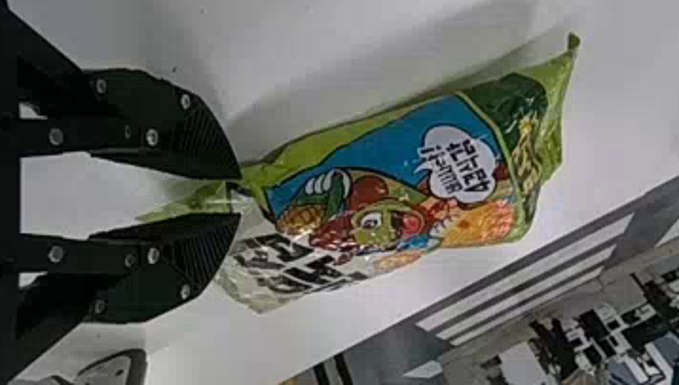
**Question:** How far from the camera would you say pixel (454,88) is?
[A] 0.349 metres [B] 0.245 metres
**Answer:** B

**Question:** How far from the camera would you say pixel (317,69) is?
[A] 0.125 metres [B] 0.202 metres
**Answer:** B

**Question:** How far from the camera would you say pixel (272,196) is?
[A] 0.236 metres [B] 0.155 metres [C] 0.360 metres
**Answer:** A

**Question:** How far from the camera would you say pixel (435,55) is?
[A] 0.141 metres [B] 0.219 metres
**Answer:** B

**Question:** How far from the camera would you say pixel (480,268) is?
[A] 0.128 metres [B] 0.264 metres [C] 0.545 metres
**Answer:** C

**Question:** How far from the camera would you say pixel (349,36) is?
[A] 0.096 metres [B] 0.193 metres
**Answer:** B

